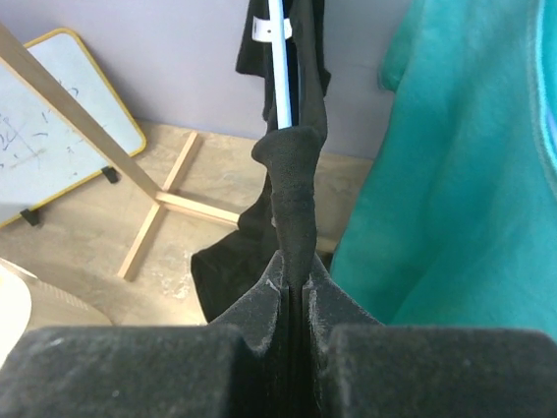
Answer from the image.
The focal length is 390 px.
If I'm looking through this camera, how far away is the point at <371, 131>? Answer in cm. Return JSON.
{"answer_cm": 58.3}
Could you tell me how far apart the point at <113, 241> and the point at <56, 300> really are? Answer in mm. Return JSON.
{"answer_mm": 183}
